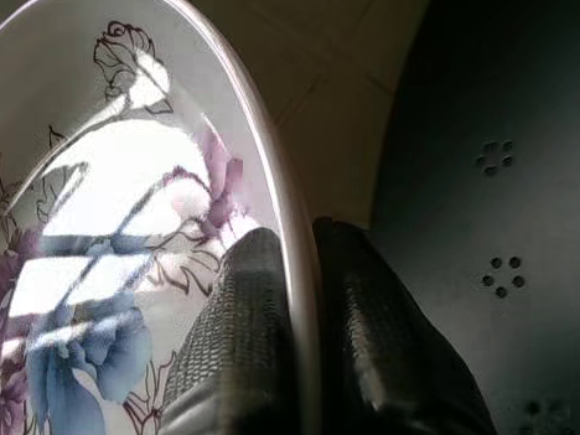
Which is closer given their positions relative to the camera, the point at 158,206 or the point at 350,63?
the point at 158,206

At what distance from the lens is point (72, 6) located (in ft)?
0.443

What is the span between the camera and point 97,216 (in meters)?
0.148

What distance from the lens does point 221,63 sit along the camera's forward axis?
103 mm

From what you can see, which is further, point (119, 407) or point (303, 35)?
point (303, 35)

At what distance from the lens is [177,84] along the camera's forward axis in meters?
0.129

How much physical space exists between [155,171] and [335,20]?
22.3cm

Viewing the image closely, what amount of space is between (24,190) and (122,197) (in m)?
0.064

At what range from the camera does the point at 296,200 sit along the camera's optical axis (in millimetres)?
77

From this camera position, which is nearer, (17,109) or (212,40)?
(212,40)

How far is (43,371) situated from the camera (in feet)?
0.471

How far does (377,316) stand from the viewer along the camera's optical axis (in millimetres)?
65

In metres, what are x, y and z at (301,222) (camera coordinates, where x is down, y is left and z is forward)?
(0.001, -0.002, 0.075)

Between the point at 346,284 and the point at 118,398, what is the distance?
0.267ft

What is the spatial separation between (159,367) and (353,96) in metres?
0.270

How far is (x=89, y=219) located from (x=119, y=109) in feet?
0.114

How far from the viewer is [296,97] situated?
13.30 inches

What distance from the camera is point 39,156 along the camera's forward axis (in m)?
0.175

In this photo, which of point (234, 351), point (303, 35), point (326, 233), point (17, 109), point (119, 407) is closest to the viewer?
point (234, 351)

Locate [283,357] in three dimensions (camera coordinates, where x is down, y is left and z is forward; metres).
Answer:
(0.017, 0.001, 0.063)

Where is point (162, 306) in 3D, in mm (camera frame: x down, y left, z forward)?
(22, 31, 122)

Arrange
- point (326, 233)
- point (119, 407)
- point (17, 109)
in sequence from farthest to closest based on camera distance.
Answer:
point (17, 109) > point (119, 407) > point (326, 233)

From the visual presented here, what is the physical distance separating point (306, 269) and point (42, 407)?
11.1 cm
